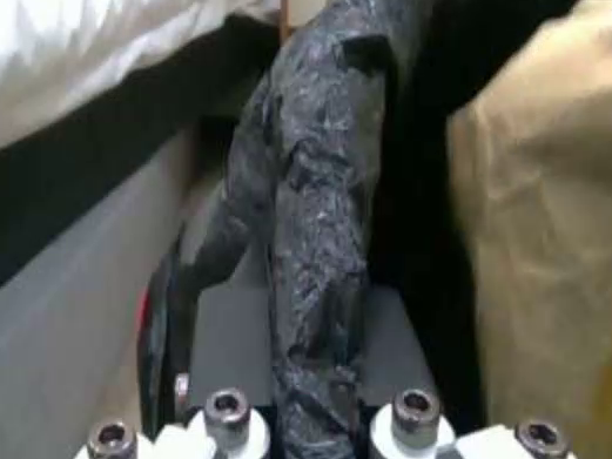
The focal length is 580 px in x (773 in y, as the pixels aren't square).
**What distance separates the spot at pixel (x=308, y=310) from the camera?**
about 9.3 cm

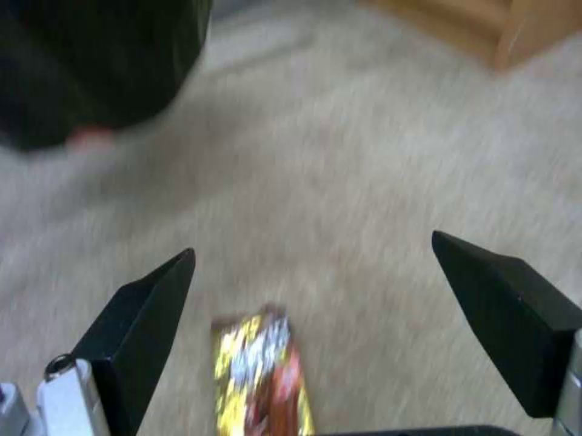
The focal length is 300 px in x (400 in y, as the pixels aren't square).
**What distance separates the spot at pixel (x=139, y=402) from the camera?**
about 8.3 cm

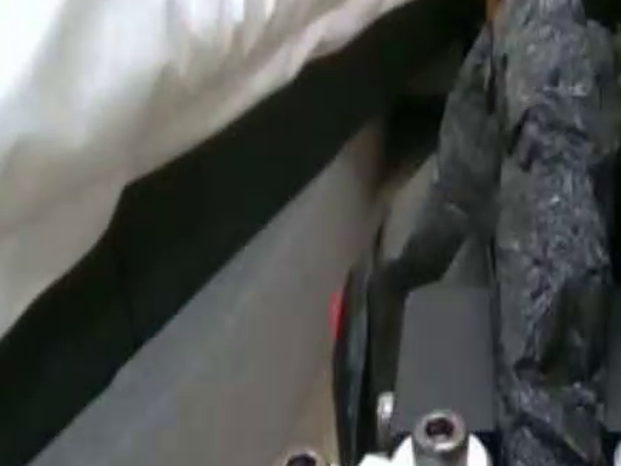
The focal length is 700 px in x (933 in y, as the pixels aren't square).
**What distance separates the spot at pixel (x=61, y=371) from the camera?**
about 50.4 cm

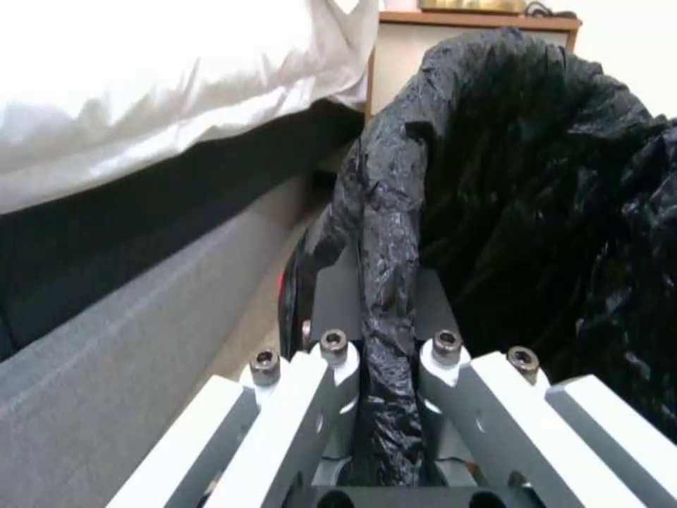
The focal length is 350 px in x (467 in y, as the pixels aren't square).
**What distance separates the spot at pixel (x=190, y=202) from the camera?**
about 48.4 cm

